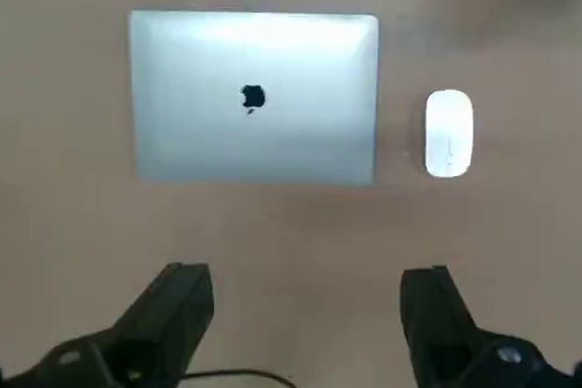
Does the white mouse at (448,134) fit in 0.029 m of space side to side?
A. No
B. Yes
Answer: A
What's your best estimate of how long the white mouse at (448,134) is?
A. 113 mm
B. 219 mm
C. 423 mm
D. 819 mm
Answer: A
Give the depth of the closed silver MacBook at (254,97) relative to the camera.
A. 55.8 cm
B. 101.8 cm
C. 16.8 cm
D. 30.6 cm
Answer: A
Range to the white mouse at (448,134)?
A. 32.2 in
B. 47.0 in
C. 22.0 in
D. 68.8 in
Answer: C
